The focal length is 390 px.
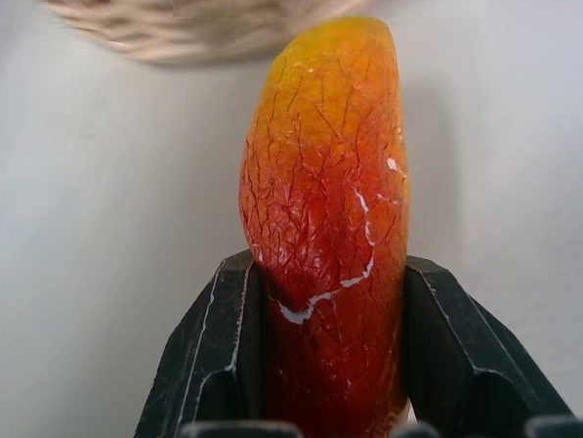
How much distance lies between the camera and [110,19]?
167 mm

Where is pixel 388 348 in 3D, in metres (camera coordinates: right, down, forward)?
(0.018, 0.024, 0.071)

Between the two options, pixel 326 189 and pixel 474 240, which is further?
pixel 474 240

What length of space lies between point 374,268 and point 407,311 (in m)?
0.01

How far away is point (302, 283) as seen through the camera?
7.0 centimetres

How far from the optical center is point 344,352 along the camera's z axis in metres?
0.07

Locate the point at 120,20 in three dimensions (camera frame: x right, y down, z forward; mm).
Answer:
(-73, -85, 165)

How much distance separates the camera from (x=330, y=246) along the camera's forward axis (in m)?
0.07

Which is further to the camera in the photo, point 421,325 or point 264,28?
point 264,28

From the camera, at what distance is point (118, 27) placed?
17.2 cm

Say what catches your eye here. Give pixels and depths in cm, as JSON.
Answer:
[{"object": "mango", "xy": [326, 211], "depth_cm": 7.1}]

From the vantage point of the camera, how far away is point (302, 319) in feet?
0.23

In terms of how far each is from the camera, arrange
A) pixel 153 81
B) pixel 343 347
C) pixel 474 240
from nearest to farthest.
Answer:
pixel 343 347 → pixel 474 240 → pixel 153 81

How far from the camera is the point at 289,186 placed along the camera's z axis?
0.07 m

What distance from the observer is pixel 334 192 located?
0.07m

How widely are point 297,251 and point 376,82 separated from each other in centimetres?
4.0

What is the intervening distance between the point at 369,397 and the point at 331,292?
0.80 inches

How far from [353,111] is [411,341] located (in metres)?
0.05
